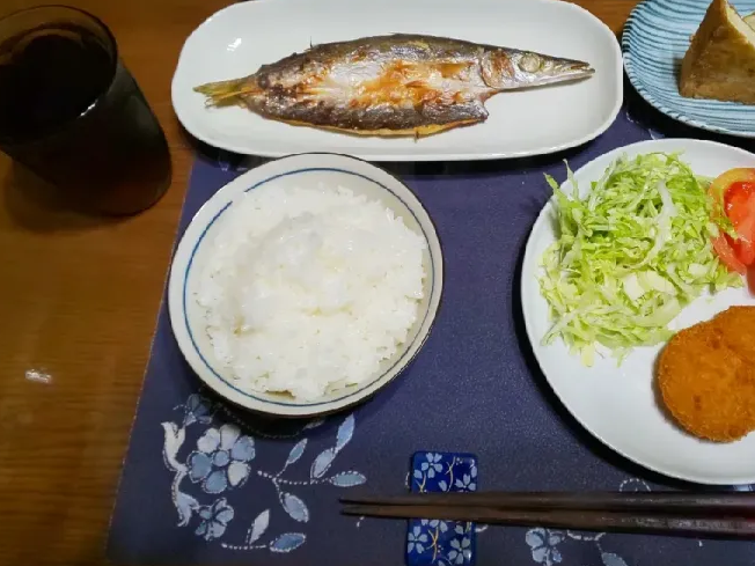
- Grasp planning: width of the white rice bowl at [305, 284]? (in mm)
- About 151 mm
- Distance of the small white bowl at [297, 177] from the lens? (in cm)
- About 45.8 cm
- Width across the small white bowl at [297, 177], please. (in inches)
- About 5.9 in
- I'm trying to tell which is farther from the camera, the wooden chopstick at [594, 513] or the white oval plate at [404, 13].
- The white oval plate
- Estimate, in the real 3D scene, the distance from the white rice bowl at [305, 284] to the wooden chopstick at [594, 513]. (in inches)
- About 7.5 in
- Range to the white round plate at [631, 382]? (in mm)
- About 430 mm
